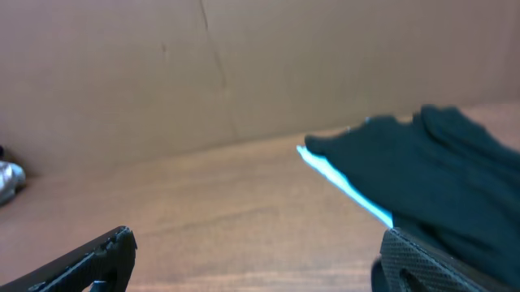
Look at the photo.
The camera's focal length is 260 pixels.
side offset the black garment @ x=428, y=166 = Right: 262 millimeters
